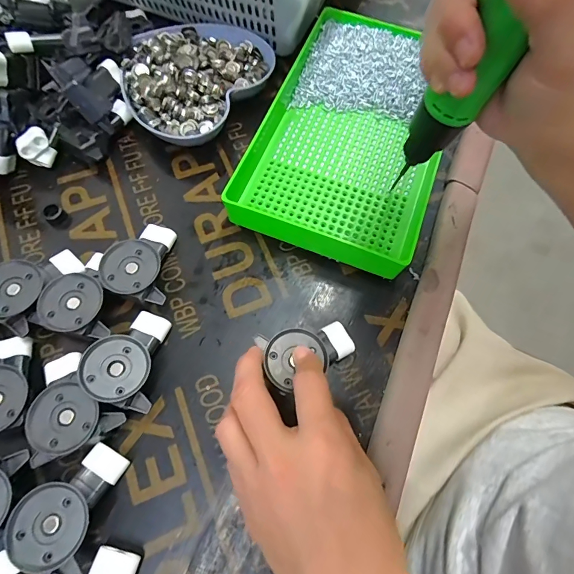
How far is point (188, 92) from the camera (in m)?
0.330
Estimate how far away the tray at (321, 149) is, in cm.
32.6
